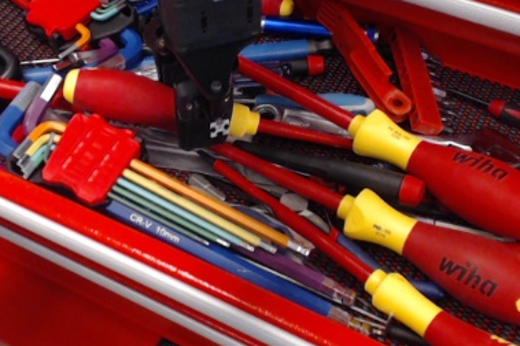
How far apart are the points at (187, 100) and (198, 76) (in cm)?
1.8
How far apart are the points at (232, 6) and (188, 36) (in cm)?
2.6
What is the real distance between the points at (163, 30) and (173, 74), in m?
0.05
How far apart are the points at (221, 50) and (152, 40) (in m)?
0.06
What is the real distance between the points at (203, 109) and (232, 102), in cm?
2.0
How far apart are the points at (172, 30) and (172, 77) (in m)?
0.07
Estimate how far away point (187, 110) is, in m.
0.42
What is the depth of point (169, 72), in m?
0.47
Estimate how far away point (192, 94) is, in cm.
41.8
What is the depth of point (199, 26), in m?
0.41
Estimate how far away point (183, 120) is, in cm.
42.9
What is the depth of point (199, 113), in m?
0.43
